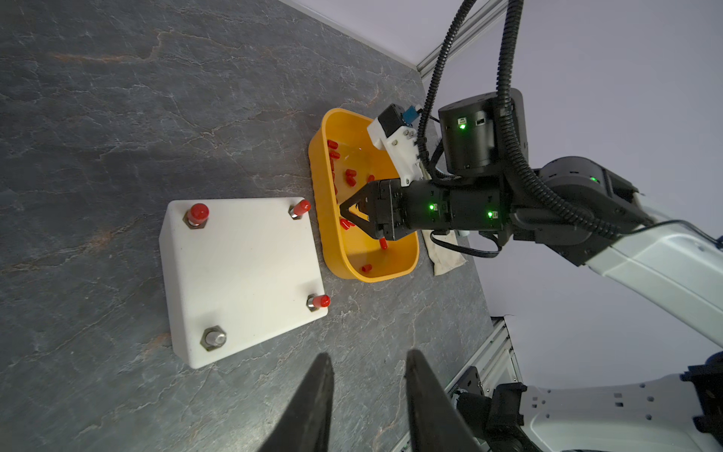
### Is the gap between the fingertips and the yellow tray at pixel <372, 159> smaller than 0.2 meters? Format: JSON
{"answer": false}

